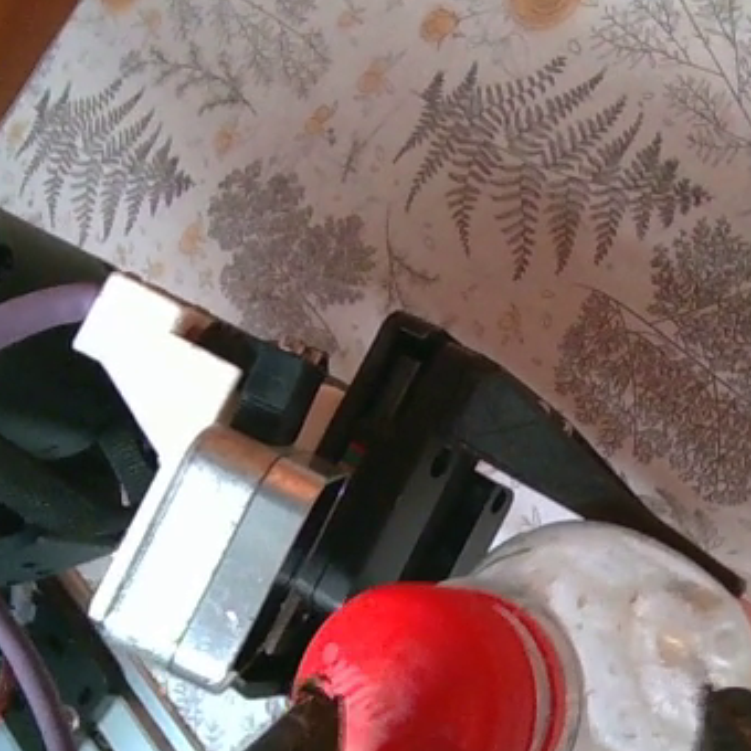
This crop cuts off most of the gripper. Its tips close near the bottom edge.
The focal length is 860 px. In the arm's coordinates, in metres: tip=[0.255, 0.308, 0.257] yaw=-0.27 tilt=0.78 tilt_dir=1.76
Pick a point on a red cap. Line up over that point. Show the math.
Red cap: pixel (431, 712)
Where the gripper would land: (560, 724)
Error right in the image ≈ -0.012 m
Error up in the image ≈ 0.002 m
Image right, in the arm's axes = (cos(yaw), sin(yaw)) = (cos(-0.27), sin(-0.27)) = (0.964, -0.267)
Image up, in the arm's axes = (-sin(yaw), cos(yaw)) = (0.267, 0.964)
Move = error right * image right + error up * image up = -0.012 * (0.964, -0.267) + 0.002 * (0.267, 0.964) = (-0.011, 0.005) m
Goal = tip + move = (0.255, 0.308) + (-0.011, 0.005) = (0.244, 0.313) m
Length of the move = sqrt((-0.011)^2 + 0.005^2) = 0.012 m
Lined up to begin with (within 0.02 m)? 0.012 < 0.02, so yes
